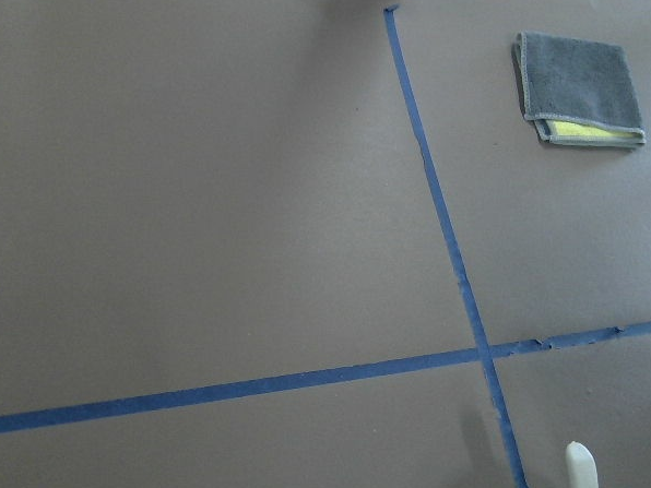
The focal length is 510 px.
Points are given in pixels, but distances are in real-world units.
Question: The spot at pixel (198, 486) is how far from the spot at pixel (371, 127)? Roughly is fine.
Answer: 0.31 m.

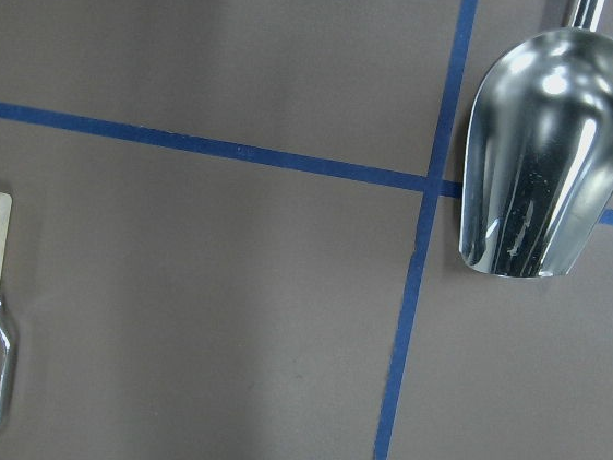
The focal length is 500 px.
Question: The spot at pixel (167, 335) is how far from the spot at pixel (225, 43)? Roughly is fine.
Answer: 0.19 m.

